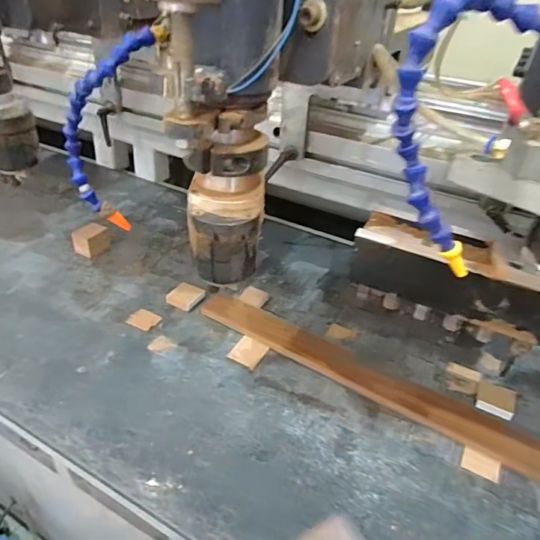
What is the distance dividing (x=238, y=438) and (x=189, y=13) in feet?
1.286

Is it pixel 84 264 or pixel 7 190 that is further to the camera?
pixel 7 190

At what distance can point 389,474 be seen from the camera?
0.436 metres

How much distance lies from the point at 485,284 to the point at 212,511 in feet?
1.038

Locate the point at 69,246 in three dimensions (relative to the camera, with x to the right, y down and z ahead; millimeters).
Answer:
(-335, -39, 729)

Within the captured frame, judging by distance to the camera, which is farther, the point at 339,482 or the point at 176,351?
the point at 176,351

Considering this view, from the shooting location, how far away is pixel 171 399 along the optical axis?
0.493 meters

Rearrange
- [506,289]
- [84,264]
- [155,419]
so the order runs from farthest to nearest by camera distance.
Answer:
[84,264] → [155,419] → [506,289]

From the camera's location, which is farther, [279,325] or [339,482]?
[279,325]

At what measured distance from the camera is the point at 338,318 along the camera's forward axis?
0.624 metres

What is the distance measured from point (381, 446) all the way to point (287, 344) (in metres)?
0.171

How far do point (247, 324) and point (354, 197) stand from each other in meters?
0.309

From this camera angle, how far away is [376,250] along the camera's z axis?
1.356 ft

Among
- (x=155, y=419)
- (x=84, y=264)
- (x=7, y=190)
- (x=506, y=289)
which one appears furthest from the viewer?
(x=7, y=190)

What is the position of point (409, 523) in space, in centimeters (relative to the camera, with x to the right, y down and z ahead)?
(12.8, 23.2, 39.9)

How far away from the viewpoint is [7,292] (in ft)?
2.074

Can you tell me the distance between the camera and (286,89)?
0.667 m

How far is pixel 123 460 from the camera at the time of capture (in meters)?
0.434

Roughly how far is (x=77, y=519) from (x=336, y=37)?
3.292ft

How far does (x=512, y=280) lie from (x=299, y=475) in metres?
0.270

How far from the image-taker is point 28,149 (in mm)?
615

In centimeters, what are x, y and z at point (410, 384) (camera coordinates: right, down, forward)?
(17.4, 14.2, 53.8)

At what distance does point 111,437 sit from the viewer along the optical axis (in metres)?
0.453
